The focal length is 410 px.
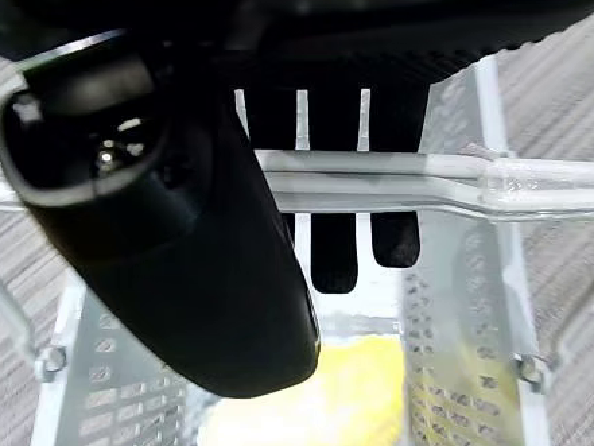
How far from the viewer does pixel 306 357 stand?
9.3cm

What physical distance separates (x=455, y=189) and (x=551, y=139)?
2.367 feet

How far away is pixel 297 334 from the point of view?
0.086m

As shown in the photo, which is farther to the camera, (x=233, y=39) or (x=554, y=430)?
(x=554, y=430)

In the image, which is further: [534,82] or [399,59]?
[534,82]

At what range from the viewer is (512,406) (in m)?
0.210

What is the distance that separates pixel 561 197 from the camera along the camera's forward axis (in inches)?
4.06

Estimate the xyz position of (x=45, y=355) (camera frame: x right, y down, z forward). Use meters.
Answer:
(-0.134, 0.070, 0.219)

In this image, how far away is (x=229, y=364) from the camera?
82mm

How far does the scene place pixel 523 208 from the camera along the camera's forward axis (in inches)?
4.05

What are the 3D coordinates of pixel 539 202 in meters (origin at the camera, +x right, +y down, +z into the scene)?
(0.062, -0.005, 0.102)

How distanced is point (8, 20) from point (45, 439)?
0.234 metres

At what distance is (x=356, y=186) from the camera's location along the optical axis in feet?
0.325

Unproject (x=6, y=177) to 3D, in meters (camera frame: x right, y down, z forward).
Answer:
(-0.041, -0.006, 0.057)

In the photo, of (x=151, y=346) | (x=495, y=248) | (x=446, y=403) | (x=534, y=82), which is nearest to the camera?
(x=151, y=346)

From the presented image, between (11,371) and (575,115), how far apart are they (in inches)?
41.69

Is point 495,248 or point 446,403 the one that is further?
point 446,403

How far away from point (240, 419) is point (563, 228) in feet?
1.837

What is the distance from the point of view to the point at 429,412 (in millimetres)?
312

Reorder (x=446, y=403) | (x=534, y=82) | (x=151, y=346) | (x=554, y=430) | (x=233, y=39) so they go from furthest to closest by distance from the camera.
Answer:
(x=534, y=82), (x=554, y=430), (x=446, y=403), (x=151, y=346), (x=233, y=39)

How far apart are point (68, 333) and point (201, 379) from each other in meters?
0.178

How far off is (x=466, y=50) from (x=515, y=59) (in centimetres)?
86.3

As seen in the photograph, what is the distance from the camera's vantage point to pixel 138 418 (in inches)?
11.79
